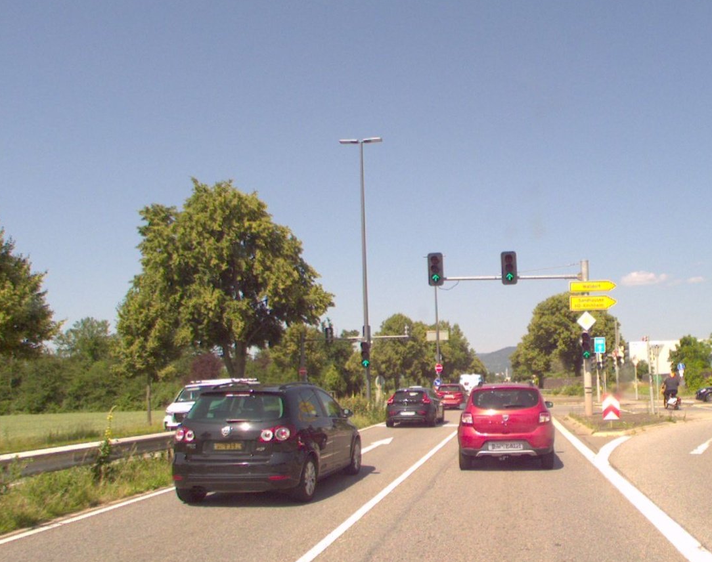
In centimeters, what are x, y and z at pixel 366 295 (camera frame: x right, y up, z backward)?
(67, -65, -2856)

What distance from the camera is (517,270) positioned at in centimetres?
2683

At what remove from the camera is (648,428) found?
17922 mm

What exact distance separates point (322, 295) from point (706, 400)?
92.7ft

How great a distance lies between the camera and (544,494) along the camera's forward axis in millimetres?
8012

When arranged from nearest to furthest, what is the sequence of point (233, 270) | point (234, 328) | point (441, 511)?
1. point (441, 511)
2. point (234, 328)
3. point (233, 270)

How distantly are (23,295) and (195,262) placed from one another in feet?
64.7

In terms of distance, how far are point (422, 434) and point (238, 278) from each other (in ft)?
99.5

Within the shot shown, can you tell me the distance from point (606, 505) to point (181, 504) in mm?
5212

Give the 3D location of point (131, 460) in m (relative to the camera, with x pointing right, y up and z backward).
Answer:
(-3.91, -3.25, -12.28)

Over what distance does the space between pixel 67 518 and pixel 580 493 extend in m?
6.34

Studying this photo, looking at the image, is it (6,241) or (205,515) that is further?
(6,241)

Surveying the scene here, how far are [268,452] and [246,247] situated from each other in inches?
1690

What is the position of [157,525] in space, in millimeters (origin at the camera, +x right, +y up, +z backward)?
(-2120, -2688, -7350)

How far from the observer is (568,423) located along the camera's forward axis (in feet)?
72.9

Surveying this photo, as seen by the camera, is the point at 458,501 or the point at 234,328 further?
the point at 234,328

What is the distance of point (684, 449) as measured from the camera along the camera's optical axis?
12.4 meters

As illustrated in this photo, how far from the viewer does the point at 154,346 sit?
39654mm

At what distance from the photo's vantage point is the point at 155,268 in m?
47.4

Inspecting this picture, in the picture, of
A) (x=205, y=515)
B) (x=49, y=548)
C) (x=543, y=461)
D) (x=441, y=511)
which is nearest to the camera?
(x=49, y=548)

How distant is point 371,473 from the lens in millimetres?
10854

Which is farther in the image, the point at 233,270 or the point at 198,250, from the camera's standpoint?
the point at 233,270

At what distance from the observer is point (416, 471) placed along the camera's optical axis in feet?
35.4
